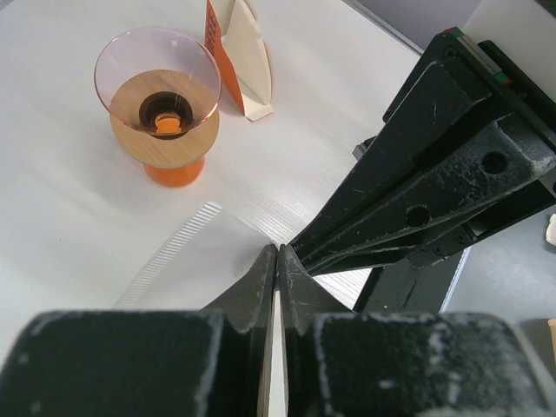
[INFO] the surface at (92,258) depth value: 45.7 cm
[INFO] the surface at (460,17) depth value: 66.2 cm
[INFO] closest between the surface at (505,290) and the surface at (142,91): the surface at (142,91)
[INFO] the surface at (329,192) z-depth: 56.6 cm
[INFO] Euclidean distance the surface at (92,258) to the surface at (329,192): 36.7 cm
[INFO] viewer distance to the surface at (503,115): 11.2 cm
[INFO] 3D dist the surface at (505,290) to the surface at (142,91): 66.1 cm
[INFO] the surface at (26,175) camera depth: 46.2 cm
